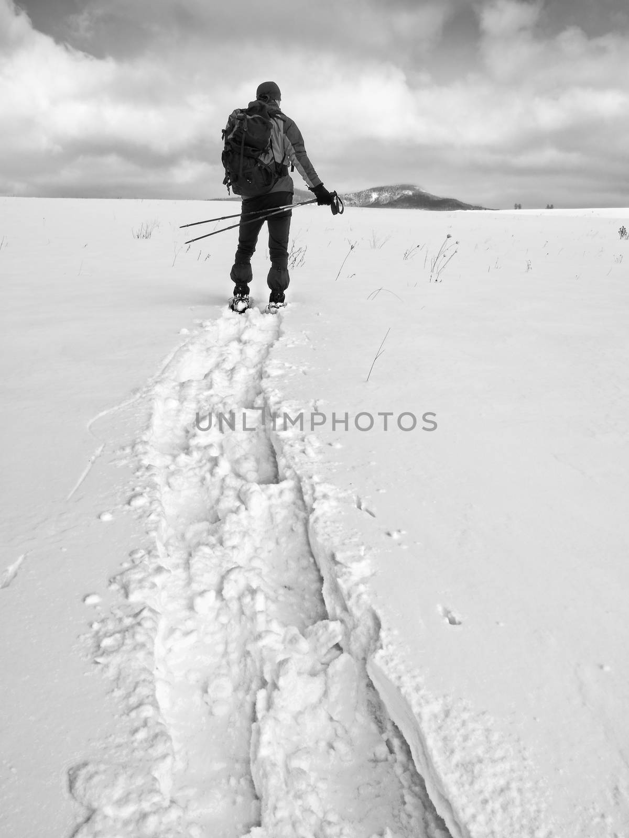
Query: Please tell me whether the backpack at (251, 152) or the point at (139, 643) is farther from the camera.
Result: The backpack at (251, 152)
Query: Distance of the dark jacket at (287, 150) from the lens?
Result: 4.89 m
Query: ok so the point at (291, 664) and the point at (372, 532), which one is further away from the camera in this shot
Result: The point at (372, 532)
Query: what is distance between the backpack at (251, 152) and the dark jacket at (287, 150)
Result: 0.30 m
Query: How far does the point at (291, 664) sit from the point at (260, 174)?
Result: 3.77 m
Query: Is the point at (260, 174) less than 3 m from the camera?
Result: No
